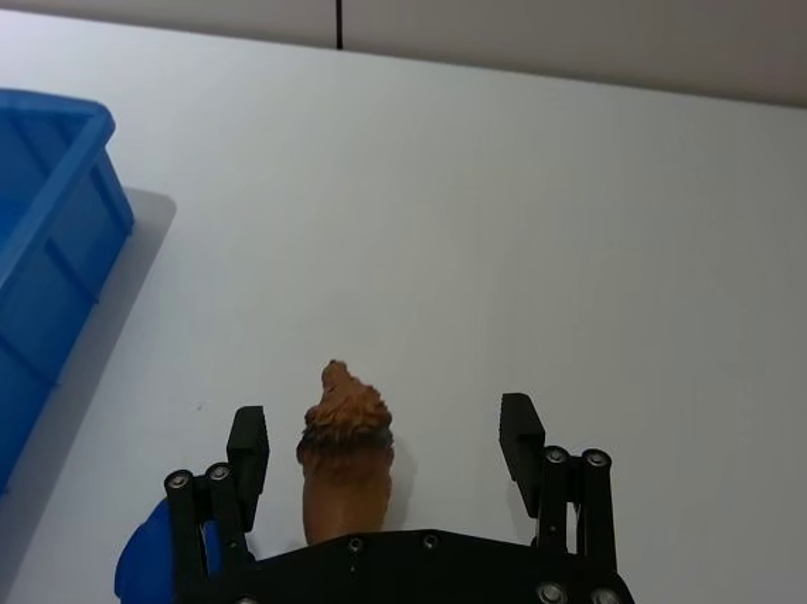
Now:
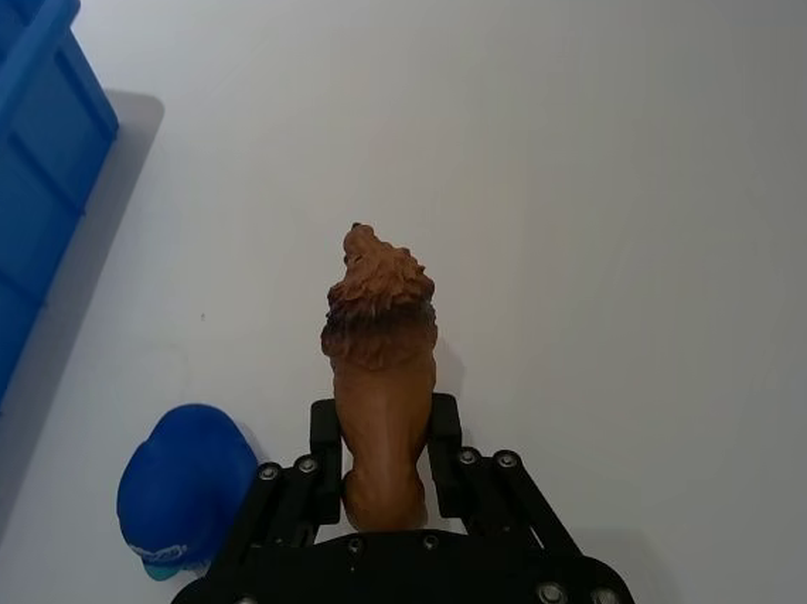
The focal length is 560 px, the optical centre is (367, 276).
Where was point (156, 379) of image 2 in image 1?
[153, 462]
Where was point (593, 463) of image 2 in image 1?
hidden
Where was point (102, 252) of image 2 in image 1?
[112, 339]
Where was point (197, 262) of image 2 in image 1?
[197, 353]
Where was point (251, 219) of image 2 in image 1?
[248, 316]
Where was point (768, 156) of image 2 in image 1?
[702, 283]
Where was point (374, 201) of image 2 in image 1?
[359, 306]
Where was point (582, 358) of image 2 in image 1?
hidden
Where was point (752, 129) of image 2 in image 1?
[689, 258]
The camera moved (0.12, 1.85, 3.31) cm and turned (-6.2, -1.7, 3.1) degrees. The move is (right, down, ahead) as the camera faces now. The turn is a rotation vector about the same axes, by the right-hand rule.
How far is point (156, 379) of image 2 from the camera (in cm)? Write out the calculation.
Same point in image 1: (153, 462)
Lens distortion: small
Without the rotation = (153, 462) rotated by (6.2, 1.7, -3.1) degrees = (186, 406)
Shift in x = 186 - 156 = 30 px
Pixels from centre = 186 - 367 = -181 px
Depth = (focal length * move right - pixels from centre * move ahead) / shift = (560 * 0.12 - (-181) * 3.31) / 30 = (67.2 - (-599.11)) / 30 = 666.31 / 30 = 22.2 cm
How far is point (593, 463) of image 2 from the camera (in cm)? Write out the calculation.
Same point in image 1: hidden, so can't triangulate
Depth by eye ≈ 19.7 cm
